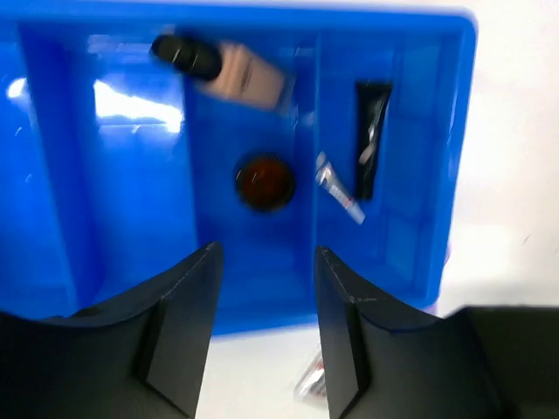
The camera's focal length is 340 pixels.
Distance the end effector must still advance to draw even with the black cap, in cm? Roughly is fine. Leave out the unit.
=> 9
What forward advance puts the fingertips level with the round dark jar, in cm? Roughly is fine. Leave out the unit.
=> 9
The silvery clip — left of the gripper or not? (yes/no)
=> no
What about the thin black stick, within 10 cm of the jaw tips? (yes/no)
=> no
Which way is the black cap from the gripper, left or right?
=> left
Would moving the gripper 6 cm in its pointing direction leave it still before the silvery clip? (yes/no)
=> yes
